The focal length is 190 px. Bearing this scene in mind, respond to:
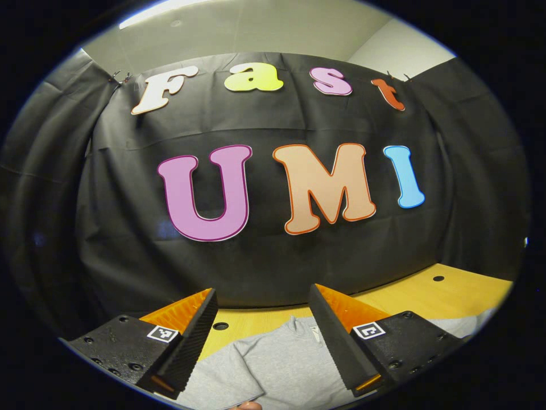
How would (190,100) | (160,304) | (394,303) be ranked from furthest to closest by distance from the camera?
1. (190,100)
2. (160,304)
3. (394,303)

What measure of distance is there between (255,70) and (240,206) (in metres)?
0.75

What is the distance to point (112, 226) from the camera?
47.2cm

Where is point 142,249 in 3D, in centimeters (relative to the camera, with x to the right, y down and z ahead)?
(-45.8, 17.7, 50.6)

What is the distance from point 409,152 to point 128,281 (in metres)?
1.23

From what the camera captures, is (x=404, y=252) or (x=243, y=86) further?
(x=243, y=86)

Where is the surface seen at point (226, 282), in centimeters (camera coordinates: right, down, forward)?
(-15.1, 29.3, 54.4)

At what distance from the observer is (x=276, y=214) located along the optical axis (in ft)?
1.83

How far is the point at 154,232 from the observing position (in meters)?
0.52

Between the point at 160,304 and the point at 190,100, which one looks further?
the point at 190,100

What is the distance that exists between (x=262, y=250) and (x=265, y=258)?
0.03m

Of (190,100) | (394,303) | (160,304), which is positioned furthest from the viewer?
(190,100)

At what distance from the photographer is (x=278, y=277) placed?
0.55m

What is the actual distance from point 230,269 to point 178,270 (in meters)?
0.19

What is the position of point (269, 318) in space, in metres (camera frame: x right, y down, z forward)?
(-0.005, 0.416, 0.487)

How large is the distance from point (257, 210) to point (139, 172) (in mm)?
458

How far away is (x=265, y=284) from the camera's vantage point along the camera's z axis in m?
0.55

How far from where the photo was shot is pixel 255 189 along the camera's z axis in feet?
1.83

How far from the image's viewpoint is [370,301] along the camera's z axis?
46.3 centimetres

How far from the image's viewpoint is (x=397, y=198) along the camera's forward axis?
53.4 cm

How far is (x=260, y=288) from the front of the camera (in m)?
0.55

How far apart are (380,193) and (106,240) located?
1.02m
